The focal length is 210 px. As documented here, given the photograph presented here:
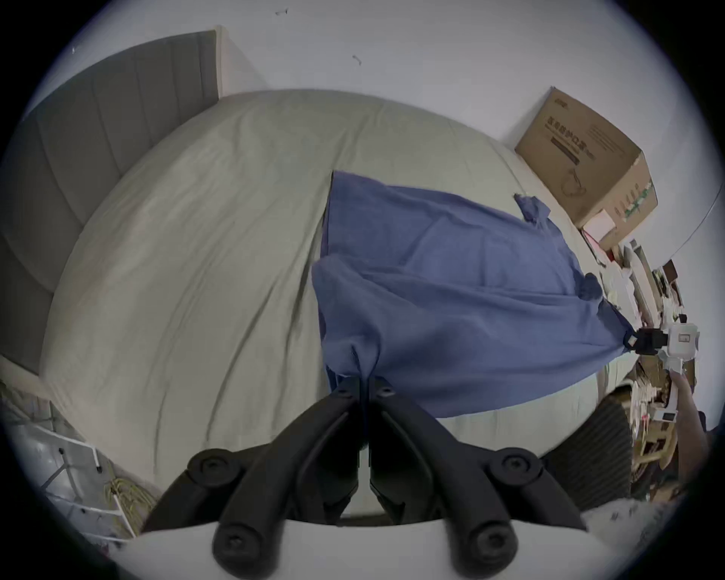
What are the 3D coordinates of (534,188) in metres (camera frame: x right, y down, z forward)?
(0.614, -0.368, 0.552)

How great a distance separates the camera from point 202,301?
0.575 feet

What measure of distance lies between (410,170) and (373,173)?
0.083 m

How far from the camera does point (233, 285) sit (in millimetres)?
190

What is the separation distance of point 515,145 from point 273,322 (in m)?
1.414

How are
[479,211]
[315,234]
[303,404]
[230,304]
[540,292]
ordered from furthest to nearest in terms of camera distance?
1. [479,211]
2. [540,292]
3. [315,234]
4. [230,304]
5. [303,404]

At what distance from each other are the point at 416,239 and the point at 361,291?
4.45 inches

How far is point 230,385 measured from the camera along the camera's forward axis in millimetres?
150

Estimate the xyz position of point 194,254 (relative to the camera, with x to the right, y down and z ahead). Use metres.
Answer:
(-0.193, -0.042, 0.195)

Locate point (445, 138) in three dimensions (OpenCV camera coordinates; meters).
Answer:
(0.255, -0.473, 0.525)

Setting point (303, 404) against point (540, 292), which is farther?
point (540, 292)

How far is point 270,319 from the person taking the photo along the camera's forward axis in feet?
0.603

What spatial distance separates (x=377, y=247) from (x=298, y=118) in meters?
0.460

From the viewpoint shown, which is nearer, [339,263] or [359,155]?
[339,263]

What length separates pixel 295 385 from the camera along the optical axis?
0.164 m

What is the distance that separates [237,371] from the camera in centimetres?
15.7

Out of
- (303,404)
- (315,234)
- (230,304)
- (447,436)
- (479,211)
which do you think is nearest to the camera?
(447,436)

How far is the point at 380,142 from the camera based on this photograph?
39.7 cm

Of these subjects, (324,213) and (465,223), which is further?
(465,223)

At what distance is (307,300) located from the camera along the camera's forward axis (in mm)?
200

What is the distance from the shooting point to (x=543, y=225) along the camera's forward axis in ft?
1.253

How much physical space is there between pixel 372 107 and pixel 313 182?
0.560m

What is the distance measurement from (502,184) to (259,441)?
27.28 inches
